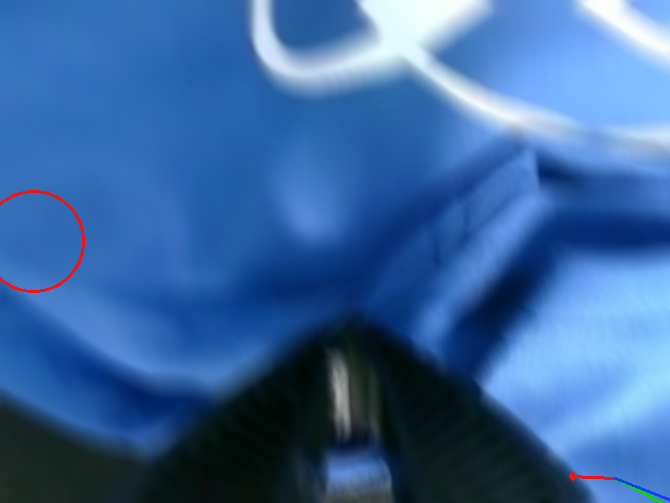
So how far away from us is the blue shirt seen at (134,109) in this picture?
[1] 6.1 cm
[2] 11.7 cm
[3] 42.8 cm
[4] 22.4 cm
2
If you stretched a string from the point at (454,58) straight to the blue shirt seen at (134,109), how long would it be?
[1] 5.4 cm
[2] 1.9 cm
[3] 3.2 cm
1
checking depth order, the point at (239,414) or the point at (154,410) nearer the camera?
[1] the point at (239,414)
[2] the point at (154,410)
1
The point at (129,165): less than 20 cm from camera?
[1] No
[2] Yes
2
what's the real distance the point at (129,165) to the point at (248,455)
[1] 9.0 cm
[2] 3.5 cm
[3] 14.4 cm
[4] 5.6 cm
4
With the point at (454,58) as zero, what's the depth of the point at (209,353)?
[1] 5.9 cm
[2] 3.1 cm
2
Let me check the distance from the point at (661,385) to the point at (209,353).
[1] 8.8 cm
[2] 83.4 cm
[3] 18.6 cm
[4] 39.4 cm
1
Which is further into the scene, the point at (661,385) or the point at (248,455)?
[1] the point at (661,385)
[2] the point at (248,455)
1
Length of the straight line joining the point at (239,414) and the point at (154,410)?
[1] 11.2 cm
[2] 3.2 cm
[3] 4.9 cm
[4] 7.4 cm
3
